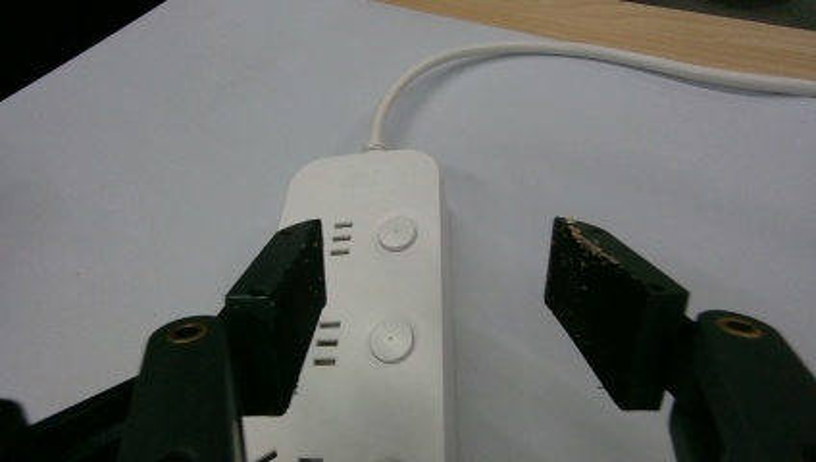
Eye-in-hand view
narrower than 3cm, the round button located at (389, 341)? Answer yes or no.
Yes
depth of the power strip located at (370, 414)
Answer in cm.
12.2cm
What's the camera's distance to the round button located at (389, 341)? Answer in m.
0.134m
